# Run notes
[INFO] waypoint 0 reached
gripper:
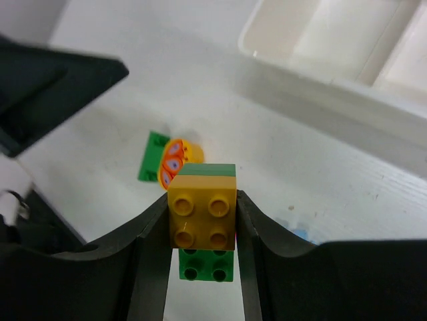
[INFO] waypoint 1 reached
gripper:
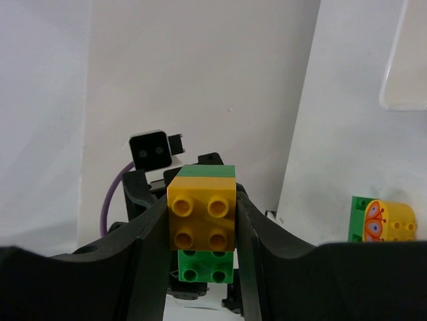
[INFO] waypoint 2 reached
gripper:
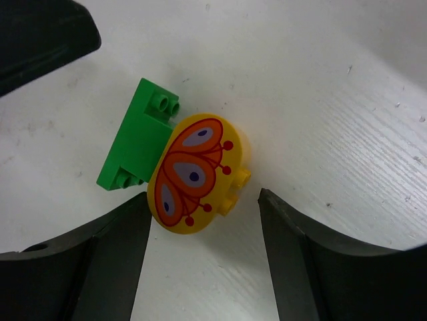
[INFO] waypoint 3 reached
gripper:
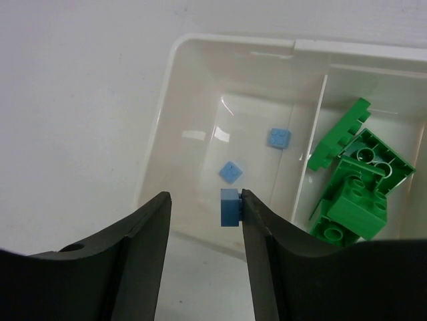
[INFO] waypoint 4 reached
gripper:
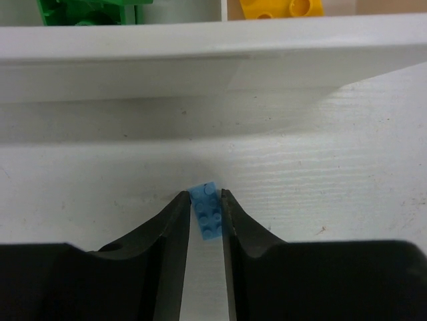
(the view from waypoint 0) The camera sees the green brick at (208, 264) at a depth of 147 mm.
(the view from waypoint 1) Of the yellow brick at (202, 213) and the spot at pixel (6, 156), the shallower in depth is the yellow brick at (202, 213).
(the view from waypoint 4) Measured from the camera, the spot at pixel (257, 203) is 154 mm away.
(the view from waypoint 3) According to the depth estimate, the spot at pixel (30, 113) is 352 mm from the camera.
